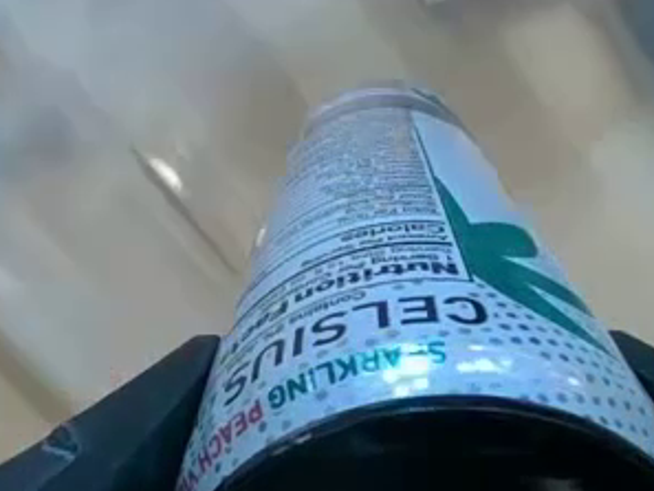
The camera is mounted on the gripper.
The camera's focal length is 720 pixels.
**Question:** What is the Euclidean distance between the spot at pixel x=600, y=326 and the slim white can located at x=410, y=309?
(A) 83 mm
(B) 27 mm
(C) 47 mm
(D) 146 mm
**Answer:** (B)

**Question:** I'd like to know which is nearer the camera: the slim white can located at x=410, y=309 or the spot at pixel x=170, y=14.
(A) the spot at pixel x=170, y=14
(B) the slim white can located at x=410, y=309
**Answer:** (B)

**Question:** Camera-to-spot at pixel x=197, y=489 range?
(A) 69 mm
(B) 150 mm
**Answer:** (A)

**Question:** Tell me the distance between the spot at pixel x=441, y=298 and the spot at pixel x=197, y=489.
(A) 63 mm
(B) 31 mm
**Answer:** (B)

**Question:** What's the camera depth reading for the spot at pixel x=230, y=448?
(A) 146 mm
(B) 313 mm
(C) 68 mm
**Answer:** (C)

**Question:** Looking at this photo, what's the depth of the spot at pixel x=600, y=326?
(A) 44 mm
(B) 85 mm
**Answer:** (B)

